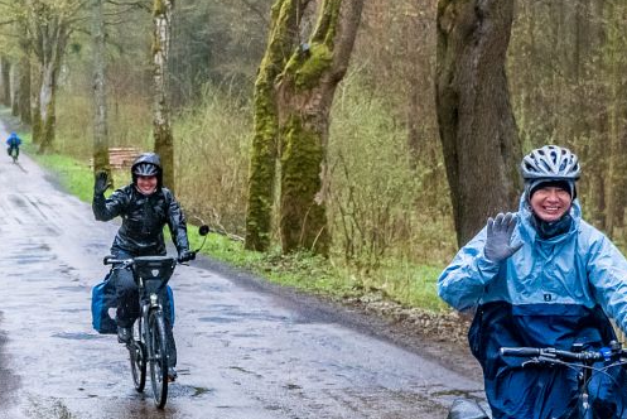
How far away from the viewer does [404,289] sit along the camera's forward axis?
17.5m

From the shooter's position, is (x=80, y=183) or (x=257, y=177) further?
(x=80, y=183)

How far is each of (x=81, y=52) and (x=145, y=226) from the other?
54117mm

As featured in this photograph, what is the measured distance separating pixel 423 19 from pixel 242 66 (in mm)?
19328

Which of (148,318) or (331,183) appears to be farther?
(331,183)

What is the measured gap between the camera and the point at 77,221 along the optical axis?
29.3 metres

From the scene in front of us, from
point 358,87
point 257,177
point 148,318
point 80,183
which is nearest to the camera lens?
point 148,318

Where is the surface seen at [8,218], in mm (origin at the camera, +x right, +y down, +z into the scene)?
(-7685, 234, 29805)

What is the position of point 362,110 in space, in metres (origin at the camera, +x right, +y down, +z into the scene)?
(0.95, -1.92, 23.48)

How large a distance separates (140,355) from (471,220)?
4792mm

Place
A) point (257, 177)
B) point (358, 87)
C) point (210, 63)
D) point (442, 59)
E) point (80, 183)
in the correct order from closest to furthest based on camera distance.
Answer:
point (442, 59) < point (257, 177) < point (358, 87) < point (80, 183) < point (210, 63)

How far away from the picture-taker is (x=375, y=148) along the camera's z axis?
2232 centimetres

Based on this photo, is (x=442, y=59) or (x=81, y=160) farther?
(x=81, y=160)

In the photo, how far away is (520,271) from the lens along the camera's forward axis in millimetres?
4919

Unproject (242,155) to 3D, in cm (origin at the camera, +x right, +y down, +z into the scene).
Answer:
(-155, -117, 2619)

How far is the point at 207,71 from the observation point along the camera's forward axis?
160 ft

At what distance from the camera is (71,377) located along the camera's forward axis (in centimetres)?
1069

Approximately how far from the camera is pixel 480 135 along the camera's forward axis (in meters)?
13.2

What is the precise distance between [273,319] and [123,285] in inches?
178

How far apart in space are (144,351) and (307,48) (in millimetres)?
11453

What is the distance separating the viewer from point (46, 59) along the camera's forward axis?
5462 cm

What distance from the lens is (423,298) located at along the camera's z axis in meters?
16.4

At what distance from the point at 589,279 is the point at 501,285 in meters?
0.35
